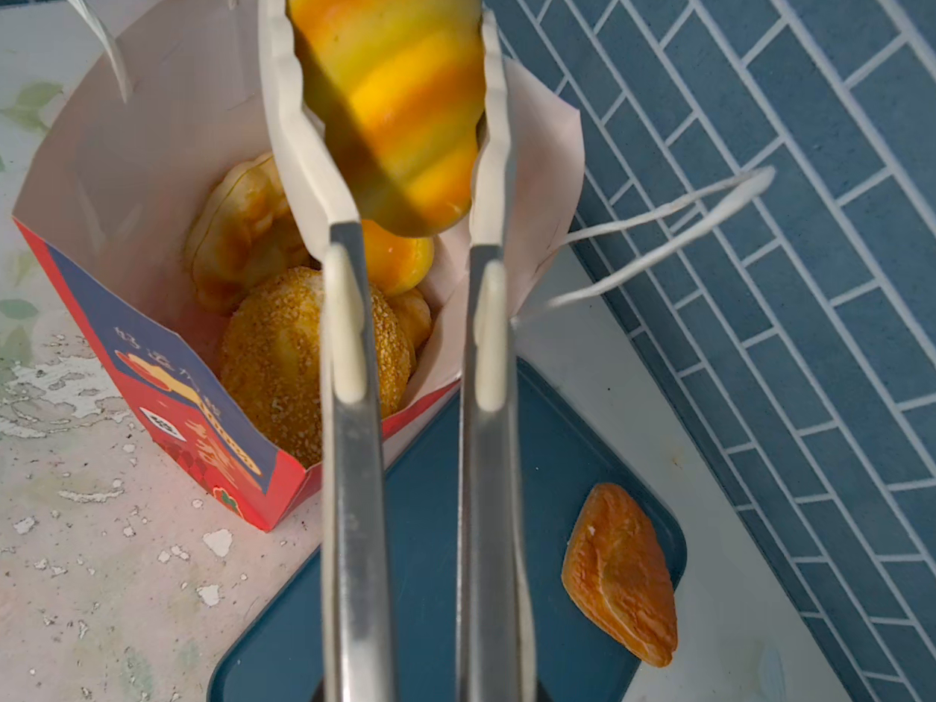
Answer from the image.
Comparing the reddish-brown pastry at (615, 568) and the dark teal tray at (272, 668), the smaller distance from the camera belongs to the dark teal tray.
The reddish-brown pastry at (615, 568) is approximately 0.09 m in width.
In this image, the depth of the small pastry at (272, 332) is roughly 0.27 m.
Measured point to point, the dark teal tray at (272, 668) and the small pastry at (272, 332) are 0.24 m apart.
